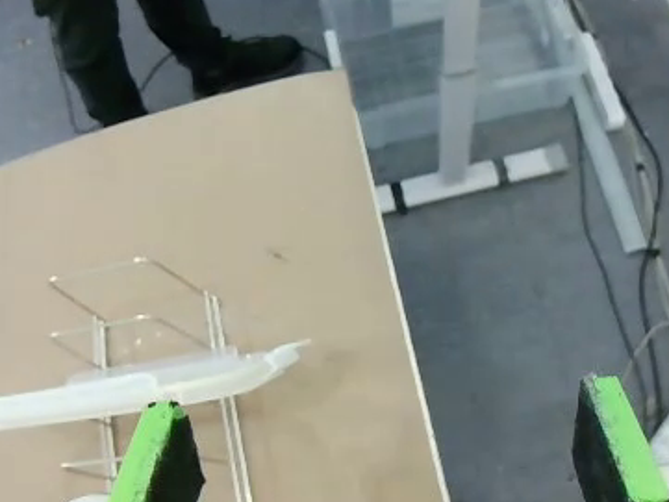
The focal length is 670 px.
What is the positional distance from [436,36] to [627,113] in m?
0.476

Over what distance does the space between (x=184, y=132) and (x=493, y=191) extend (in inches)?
39.58

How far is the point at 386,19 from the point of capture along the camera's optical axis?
4.975 ft

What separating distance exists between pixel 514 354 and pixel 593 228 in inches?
12.70

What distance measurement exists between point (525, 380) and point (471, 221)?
1.151 feet

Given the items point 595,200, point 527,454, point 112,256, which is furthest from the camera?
point 595,200

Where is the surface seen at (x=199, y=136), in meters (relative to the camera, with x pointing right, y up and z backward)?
(-0.103, 0.087, -0.501)

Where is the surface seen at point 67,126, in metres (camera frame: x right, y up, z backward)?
(-0.675, 0.310, -1.594)

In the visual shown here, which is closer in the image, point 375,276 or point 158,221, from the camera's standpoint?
point 375,276

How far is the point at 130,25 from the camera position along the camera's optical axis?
5.525ft

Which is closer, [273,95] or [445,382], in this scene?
[273,95]

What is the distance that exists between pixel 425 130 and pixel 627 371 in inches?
26.20

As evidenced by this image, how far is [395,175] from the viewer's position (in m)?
1.444

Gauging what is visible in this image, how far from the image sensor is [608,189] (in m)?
1.360

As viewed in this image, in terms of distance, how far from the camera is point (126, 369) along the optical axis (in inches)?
17.51

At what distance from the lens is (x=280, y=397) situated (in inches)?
16.63

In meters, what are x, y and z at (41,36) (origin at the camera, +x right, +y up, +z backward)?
(-0.837, 0.601, -1.723)

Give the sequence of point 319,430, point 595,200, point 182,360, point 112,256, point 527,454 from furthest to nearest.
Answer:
point 595,200 → point 527,454 → point 112,256 → point 182,360 → point 319,430

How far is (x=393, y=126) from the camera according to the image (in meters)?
1.428

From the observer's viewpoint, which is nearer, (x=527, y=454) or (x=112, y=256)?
(x=112, y=256)

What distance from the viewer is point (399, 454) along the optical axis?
0.399 meters

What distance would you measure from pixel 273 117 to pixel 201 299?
0.145 metres

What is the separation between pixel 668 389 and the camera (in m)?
1.196
